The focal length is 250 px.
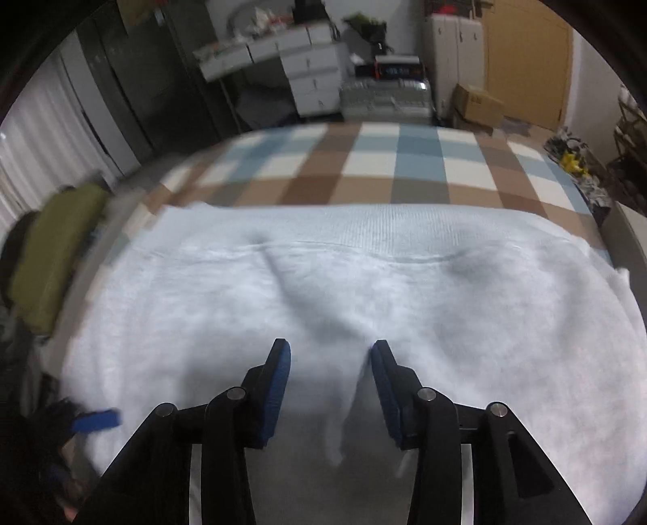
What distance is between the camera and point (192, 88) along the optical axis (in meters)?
1.259

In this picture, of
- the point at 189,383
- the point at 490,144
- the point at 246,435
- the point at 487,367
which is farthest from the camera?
the point at 490,144

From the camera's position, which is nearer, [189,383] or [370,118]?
[189,383]

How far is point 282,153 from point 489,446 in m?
0.407

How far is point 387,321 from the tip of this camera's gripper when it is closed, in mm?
34

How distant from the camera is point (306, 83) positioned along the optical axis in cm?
114.9

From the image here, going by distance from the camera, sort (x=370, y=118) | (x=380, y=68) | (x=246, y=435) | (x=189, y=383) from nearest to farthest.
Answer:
1. (x=246, y=435)
2. (x=189, y=383)
3. (x=380, y=68)
4. (x=370, y=118)

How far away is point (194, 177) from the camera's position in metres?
0.372

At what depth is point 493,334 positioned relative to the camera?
0.114 metres

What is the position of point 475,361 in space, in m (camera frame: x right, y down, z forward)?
(0.076, 0.044, 0.108)

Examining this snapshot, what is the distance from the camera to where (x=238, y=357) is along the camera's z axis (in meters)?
0.136

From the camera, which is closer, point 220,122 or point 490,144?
point 490,144

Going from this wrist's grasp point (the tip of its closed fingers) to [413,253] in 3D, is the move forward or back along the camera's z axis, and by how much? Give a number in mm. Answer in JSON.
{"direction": "forward", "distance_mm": 37}

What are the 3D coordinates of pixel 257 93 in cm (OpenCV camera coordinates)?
(-52.5, -134.8, 140.1)

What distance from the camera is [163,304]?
6.79 inches

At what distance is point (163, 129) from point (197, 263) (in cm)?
241.2

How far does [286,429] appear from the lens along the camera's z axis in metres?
0.106

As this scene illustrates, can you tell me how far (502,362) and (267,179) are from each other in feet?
1.057

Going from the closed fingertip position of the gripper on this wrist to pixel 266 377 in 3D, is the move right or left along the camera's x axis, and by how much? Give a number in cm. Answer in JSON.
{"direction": "left", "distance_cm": 2.4}

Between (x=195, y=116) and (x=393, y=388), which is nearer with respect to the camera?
(x=393, y=388)

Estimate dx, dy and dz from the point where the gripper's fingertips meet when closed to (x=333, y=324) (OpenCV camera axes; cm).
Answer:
(0.1, -1.0, 0.9)

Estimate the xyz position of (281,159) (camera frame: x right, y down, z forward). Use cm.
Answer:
(-7.1, -17.7, 33.8)

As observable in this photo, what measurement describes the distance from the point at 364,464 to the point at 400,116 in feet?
4.161

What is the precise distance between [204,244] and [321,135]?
27.5 cm

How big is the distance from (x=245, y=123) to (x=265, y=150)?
1.558m

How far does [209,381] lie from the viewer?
0.129 meters

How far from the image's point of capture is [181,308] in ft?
0.546
